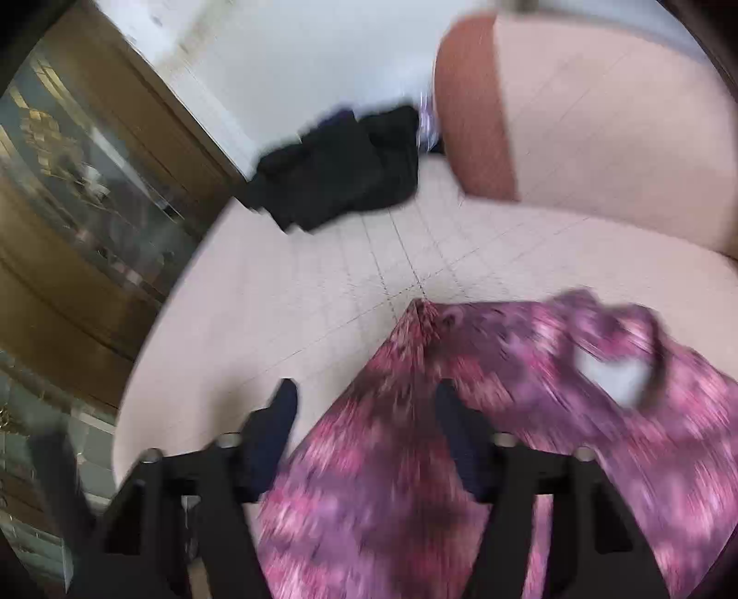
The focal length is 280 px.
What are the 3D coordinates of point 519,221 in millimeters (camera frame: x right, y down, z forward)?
(158, -96, 268)

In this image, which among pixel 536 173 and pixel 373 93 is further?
pixel 373 93

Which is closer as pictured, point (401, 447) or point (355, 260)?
point (401, 447)

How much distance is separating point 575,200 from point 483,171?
0.389 ft

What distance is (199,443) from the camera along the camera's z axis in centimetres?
24.6

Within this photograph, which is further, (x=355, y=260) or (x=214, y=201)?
(x=214, y=201)

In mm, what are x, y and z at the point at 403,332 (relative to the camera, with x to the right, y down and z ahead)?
(25, 18, 224)

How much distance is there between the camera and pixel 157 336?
1.344ft

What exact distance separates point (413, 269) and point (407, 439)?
0.534ft

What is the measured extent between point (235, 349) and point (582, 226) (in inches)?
16.38

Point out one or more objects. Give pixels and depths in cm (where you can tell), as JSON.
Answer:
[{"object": "wooden glass cabinet", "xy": [69, 184]}, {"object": "white label", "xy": [608, 373], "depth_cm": 15.2}]

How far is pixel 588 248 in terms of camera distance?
21.9 centimetres

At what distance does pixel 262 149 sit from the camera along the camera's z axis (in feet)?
2.851

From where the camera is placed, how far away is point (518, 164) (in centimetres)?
25.9

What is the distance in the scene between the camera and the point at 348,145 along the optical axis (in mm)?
311

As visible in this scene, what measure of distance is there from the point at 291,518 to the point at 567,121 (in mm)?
434

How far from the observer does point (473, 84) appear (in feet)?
0.773

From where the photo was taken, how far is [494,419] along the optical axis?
0.155 meters
